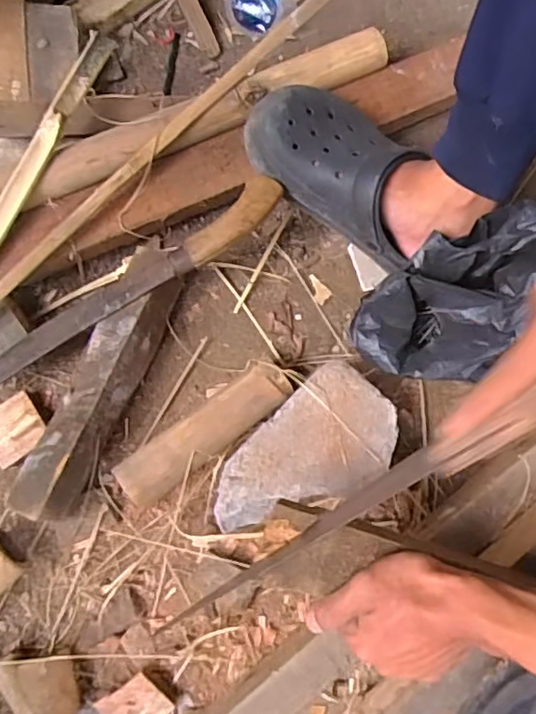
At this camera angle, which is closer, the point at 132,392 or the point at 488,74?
the point at 488,74

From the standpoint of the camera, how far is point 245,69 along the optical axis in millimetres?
616

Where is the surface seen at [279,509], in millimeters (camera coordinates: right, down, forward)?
(8, 107, 424)

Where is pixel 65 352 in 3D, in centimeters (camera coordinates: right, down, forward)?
(-21.5, -0.5, 63.9)

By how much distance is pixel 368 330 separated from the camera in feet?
1.888

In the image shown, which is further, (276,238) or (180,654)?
(276,238)

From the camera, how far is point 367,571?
0.418 meters

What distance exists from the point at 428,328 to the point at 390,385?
0.244ft

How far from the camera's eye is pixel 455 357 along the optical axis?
566 mm

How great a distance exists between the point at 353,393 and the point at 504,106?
10.86 inches

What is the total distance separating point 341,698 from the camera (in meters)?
0.528

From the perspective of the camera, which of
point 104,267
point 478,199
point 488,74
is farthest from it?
point 104,267

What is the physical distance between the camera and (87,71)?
0.581 m

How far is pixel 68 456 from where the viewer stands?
548 millimetres

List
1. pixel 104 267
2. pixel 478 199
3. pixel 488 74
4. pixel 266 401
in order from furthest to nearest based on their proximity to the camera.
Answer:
pixel 104 267 > pixel 266 401 > pixel 478 199 > pixel 488 74

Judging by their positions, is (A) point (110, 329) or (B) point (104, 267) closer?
(A) point (110, 329)

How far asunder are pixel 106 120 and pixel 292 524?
1.448 ft

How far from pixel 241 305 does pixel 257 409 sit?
12.7 centimetres

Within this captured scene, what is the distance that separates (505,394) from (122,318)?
1.274 feet

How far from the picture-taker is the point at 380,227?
1.851 feet

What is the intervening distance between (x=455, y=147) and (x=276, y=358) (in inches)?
10.75

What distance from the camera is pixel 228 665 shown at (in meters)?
0.566

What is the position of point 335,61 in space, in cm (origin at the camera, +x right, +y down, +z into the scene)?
(7.2, -31.8, 62.0)
